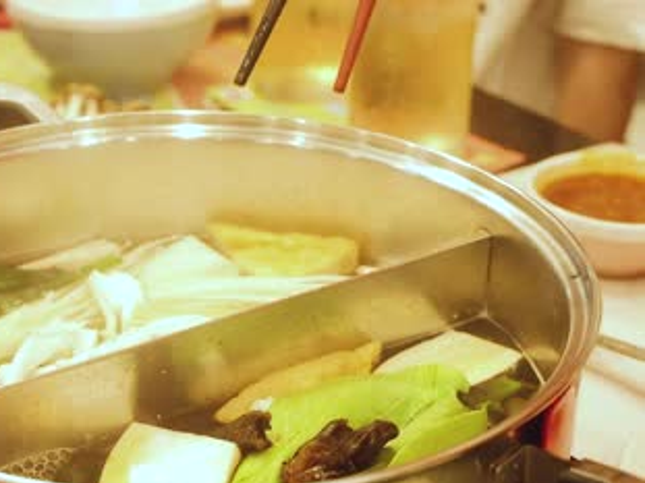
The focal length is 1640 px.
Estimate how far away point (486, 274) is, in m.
0.660
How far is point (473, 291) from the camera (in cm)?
67.0
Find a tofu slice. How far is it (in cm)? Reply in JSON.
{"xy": [169, 463], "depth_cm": 56.4}
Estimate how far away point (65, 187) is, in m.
0.708
